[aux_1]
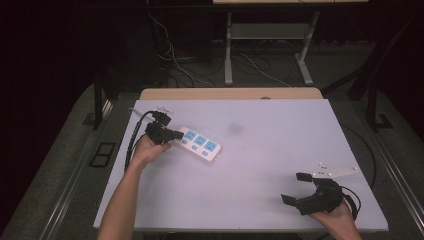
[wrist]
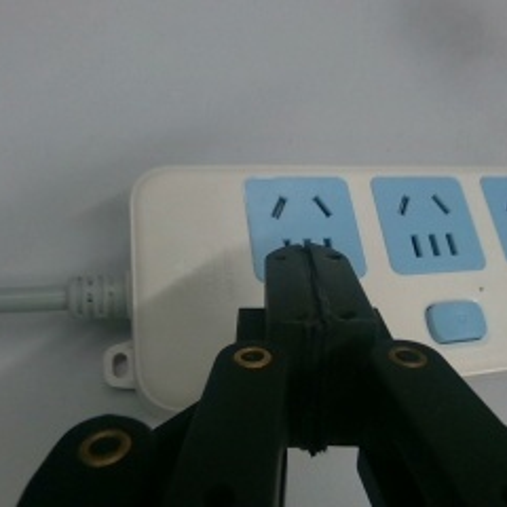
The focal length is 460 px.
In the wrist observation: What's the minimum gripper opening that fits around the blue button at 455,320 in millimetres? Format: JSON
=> {"value_mm": 12}
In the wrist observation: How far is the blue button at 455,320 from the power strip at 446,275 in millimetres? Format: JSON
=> {"value_mm": 14}
